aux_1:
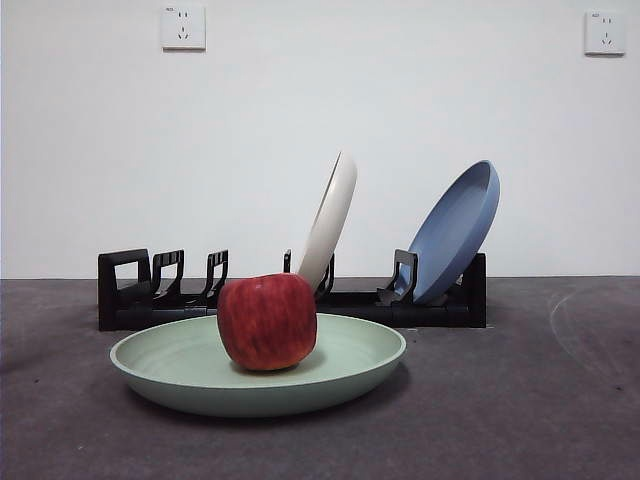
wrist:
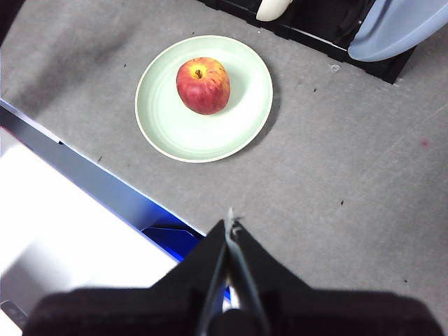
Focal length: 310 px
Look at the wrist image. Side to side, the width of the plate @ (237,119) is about 199 millimetres.
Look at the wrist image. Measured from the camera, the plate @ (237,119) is 453 millimetres away.
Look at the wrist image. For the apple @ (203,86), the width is 70 millimetres.
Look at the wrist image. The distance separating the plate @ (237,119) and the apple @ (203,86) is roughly 77 millimetres.
